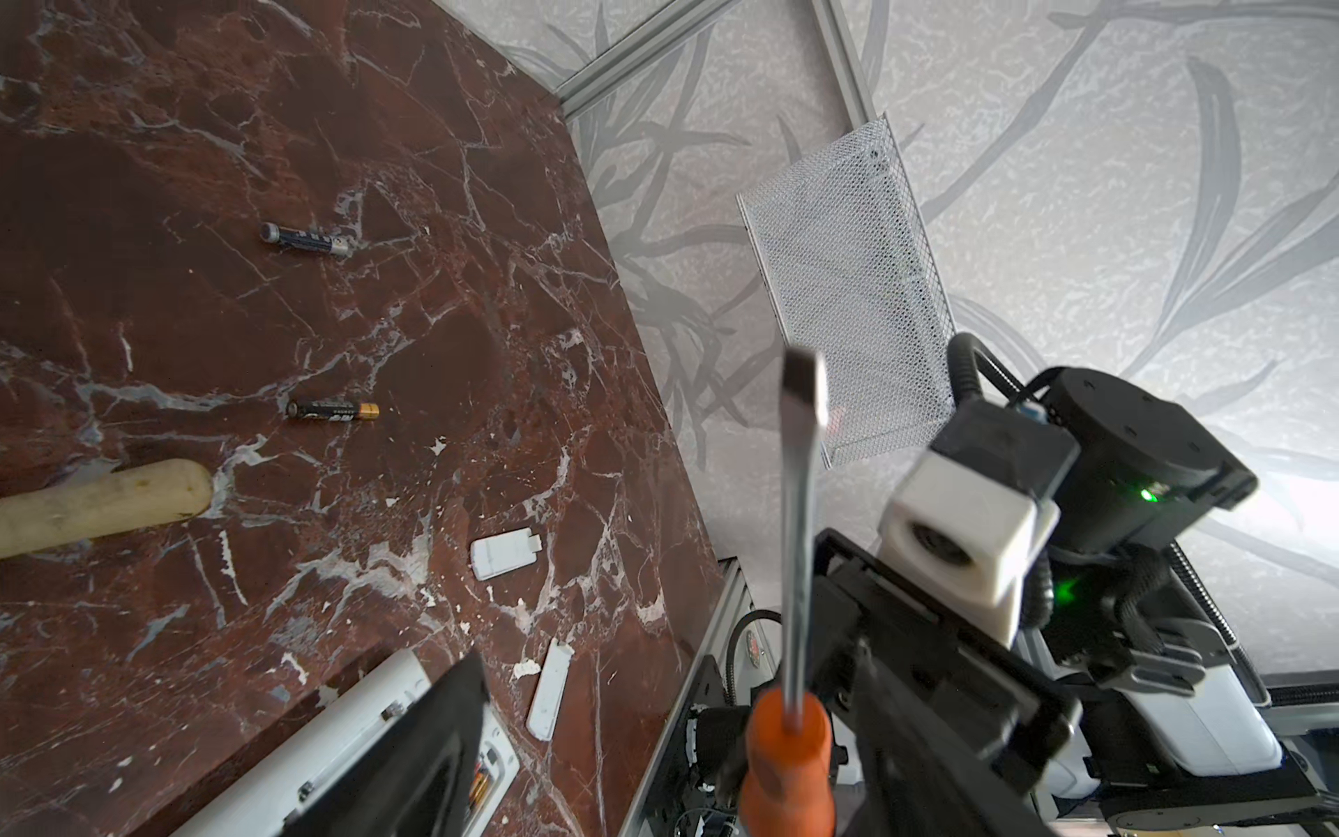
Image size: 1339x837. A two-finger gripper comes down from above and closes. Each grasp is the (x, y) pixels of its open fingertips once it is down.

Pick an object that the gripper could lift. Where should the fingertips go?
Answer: [[224, 223], [365, 259]]

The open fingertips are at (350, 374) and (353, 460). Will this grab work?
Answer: Yes

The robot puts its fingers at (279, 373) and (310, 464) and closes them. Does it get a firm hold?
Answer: No

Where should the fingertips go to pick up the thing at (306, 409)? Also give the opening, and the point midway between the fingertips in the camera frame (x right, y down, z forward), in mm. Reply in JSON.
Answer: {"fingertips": [[329, 386], [333, 444]], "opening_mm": 31, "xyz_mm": [-185, -1, 260]}

